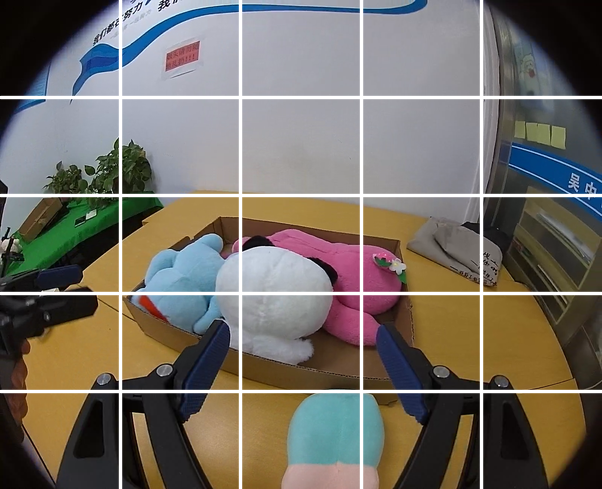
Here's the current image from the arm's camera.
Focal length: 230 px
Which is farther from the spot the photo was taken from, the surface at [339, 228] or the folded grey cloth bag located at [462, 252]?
the surface at [339, 228]
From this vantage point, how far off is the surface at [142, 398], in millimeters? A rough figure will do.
56 millimeters
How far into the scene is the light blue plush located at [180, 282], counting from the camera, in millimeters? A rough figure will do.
315 millimeters
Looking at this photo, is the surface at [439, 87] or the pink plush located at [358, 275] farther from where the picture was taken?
the surface at [439, 87]
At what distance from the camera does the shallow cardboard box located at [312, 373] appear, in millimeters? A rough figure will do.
234 millimeters
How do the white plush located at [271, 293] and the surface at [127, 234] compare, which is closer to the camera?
the white plush located at [271, 293]
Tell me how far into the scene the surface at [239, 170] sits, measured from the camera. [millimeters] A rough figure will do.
955 millimeters
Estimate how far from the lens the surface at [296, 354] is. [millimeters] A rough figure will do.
278 millimeters
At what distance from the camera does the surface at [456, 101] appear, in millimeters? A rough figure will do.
585 millimeters
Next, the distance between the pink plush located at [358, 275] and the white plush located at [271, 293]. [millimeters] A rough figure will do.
156 millimeters
